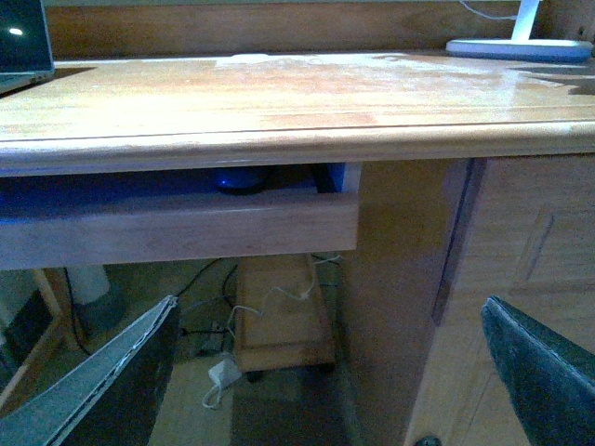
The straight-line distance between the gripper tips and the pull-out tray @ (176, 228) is 0.212 m.
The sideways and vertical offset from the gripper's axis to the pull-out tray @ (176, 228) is 0.102 m to the left and 0.073 m down.
